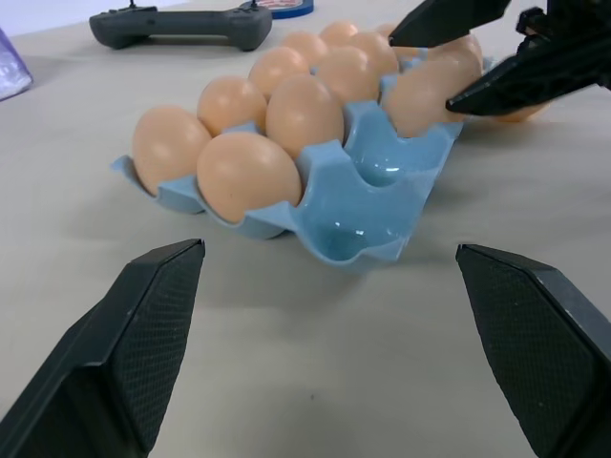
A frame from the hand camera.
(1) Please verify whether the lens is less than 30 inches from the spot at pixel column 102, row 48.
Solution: Yes.
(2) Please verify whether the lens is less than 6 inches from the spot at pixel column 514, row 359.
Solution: Yes.
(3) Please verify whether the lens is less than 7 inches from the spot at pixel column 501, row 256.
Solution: Yes.
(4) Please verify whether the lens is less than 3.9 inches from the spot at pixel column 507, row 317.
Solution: Yes.
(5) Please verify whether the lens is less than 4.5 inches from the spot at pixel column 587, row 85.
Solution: No.
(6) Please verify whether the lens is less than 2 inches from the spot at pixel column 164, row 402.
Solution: No.
